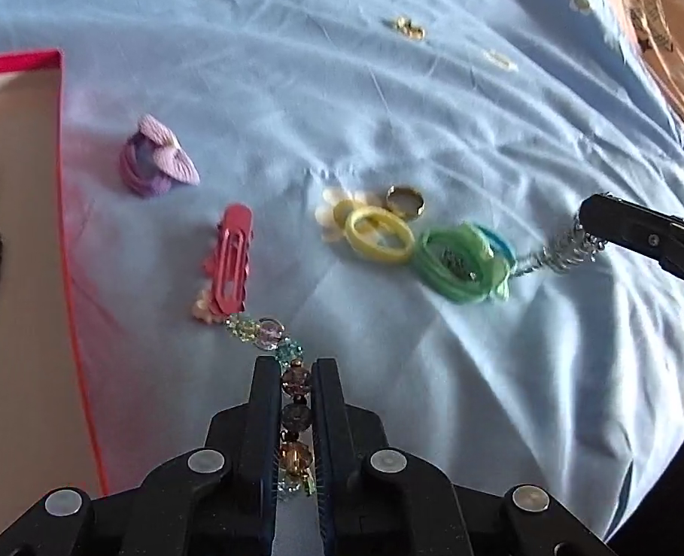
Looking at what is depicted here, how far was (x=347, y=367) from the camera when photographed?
0.610ft

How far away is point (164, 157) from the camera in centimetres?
21.6

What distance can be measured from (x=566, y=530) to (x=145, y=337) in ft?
0.530

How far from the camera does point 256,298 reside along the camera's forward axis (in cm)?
19.8

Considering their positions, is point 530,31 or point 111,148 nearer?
point 111,148

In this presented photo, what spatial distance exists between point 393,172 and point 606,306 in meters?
0.156

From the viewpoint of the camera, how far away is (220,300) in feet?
0.604

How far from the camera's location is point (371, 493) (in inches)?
3.03

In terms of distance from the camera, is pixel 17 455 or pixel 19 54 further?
pixel 19 54

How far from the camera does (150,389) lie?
6.36 inches

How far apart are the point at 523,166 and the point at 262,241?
214mm

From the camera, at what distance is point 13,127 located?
21.5 cm

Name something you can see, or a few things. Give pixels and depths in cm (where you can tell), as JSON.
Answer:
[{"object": "green scrunchie", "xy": [457, 259], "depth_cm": 23.6}, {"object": "pink hair clip", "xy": [232, 259], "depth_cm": 20.0}, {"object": "red tray", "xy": [32, 286], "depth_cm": 17.0}, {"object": "pastel glass-bead bracelet", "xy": [273, 335]}]

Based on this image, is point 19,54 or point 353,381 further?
point 19,54

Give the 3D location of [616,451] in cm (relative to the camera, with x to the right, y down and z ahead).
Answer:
(13.8, 8.6, 19.1)

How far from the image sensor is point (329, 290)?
0.211m

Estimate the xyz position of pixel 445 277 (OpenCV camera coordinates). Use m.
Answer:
(0.052, 0.000, 0.227)

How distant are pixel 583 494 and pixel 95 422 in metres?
0.208
